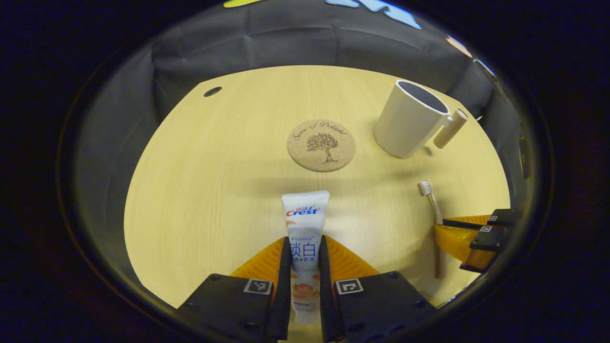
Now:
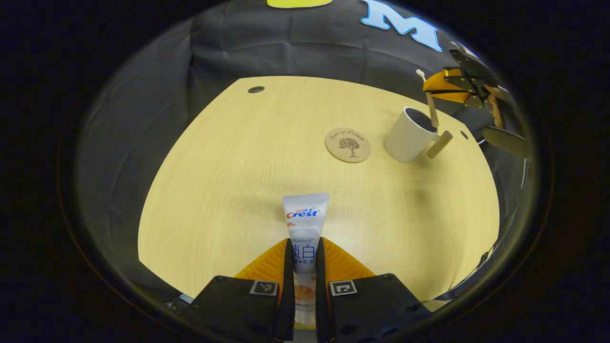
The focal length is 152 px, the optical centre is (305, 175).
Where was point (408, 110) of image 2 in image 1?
[401, 84]
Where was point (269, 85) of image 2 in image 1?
[228, 84]
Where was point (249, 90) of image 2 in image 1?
[205, 94]
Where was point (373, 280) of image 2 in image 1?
on the gripper
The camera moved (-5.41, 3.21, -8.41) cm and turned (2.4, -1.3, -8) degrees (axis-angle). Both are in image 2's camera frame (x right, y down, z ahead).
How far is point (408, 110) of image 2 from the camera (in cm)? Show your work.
In image 1: (401, 84)
Lens distortion: too large to triangulate
Estimated depth ~ 21.9 cm
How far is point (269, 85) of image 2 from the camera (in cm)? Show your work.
In image 1: (228, 84)
Lens distortion: too large to triangulate
Estimated depth ~ 44.0 cm
